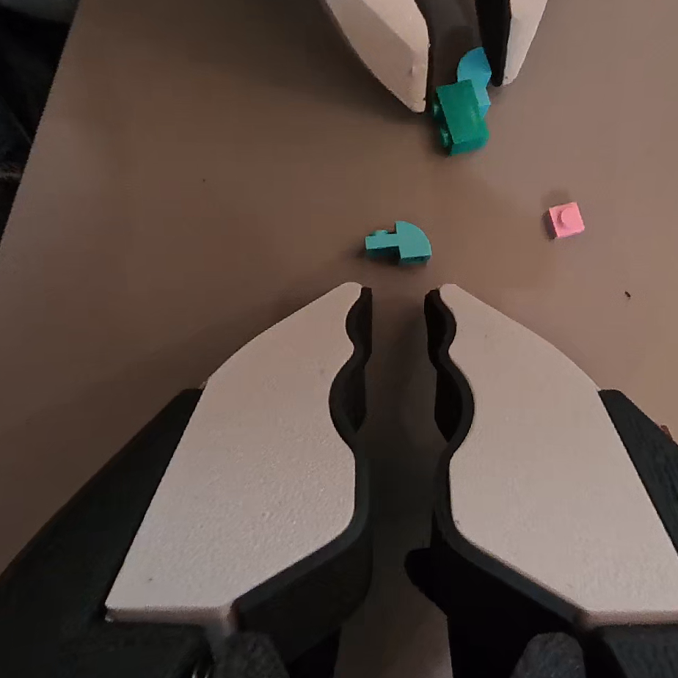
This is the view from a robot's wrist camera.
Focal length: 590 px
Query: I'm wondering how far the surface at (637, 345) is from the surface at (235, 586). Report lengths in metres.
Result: 0.124 metres.
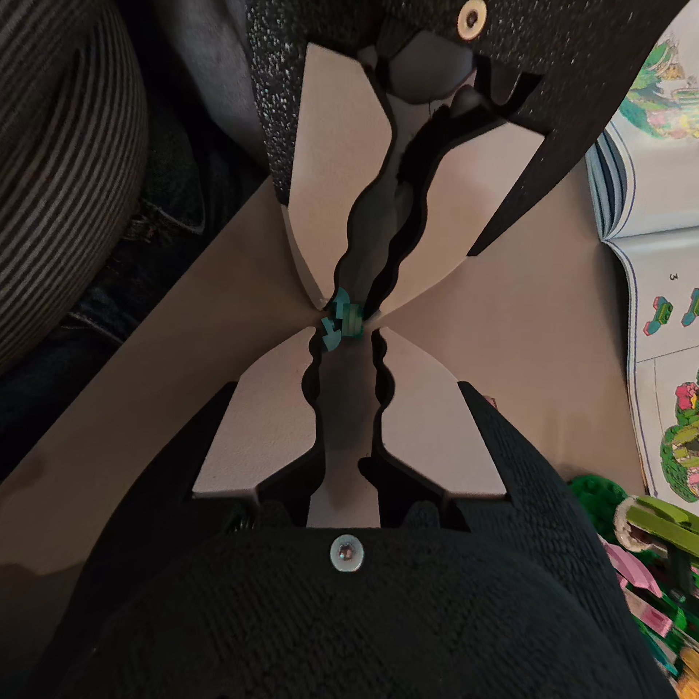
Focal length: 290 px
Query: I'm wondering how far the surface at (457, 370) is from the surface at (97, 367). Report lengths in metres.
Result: 0.229 metres.
